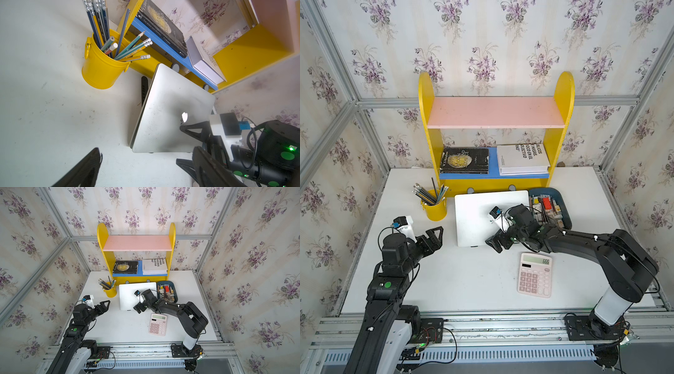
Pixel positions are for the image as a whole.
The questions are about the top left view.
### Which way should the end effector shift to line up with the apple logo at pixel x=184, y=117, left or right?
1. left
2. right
2

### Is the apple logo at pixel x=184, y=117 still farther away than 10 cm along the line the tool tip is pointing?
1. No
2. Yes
2

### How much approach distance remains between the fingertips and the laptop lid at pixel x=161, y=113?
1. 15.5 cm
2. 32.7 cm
1

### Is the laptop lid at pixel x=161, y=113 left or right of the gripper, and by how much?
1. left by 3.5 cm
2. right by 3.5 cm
2

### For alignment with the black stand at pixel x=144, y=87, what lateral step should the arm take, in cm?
Left by 1.5 cm

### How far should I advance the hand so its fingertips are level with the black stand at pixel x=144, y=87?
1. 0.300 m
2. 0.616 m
1

